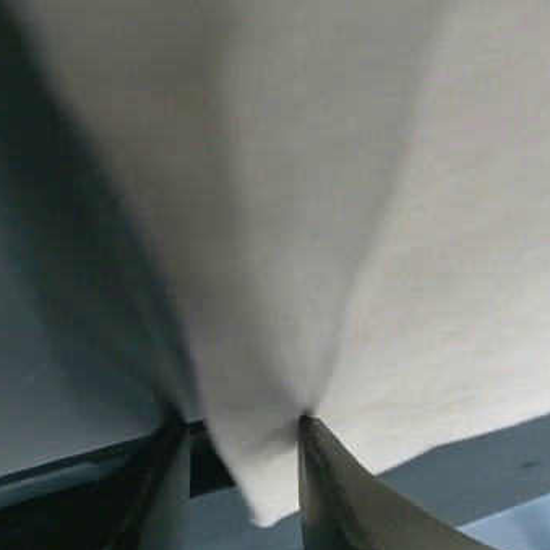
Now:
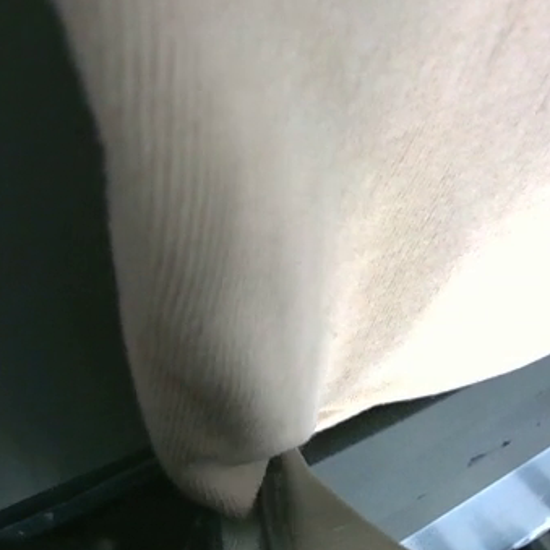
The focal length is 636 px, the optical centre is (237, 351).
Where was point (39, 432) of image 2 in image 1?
[130, 401]
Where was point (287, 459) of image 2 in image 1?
on the gripper
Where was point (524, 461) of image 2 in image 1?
out of view
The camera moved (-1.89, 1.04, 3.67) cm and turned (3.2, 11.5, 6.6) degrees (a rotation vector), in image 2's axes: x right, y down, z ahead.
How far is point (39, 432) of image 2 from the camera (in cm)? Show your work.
In image 1: (130, 401)
Lens distortion: small
With the camera's turn undone = (130, 401) rotated by (-3.2, -11.5, -6.6) degrees = (0, 461)
Disparity in x = 0 - 39 = -39 px
Pixels from centre = 0 - 237 = -237 px
Depth = (focal length · move right - pixels from centre · move ahead) / disparity = (636 · (-1.89) - (-237) · 3.67) / (-39) = (-1202.04 - (-869.79)) / (-39) = -332.25 / (-39) = 8.5 cm
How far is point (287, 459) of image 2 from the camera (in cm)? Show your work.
In image 1: it moves with the camera, so can't triangulate
Estimated depth ≈ 11.2 cm
